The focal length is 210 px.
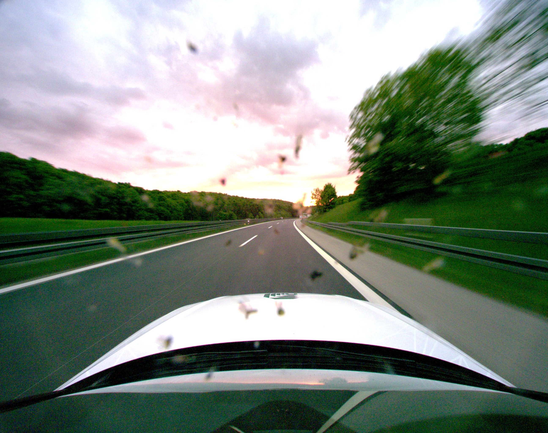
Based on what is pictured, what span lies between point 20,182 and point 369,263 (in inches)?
4999

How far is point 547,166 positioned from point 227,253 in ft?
52.0

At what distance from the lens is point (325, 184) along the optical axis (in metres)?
59.7

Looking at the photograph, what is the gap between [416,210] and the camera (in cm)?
1505

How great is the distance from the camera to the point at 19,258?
17.6 ft

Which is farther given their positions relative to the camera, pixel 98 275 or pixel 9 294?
pixel 98 275

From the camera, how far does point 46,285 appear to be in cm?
471

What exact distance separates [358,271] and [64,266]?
9.07 metres

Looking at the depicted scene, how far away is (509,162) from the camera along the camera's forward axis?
1299 cm

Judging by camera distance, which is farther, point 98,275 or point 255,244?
point 255,244

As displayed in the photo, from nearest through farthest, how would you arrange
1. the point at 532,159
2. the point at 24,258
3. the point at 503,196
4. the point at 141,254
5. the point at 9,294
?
1. the point at 9,294
2. the point at 24,258
3. the point at 141,254
4. the point at 503,196
5. the point at 532,159

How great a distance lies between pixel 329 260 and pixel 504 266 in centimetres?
413

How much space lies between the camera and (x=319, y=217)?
55678mm

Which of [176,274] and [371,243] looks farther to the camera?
[371,243]

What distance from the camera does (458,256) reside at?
4.84 m

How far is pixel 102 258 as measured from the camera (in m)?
7.77

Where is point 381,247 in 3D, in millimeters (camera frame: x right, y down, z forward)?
(4537, 1373, 9010)

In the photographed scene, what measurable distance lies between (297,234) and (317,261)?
10.8m

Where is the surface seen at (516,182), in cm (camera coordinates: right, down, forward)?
(1218, -166, 1048)

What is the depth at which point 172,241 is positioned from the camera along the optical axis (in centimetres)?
1279

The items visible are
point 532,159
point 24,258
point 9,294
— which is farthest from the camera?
point 532,159

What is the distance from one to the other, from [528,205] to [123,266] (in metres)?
14.8

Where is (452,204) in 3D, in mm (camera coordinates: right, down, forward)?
(10279, -620, 12084)
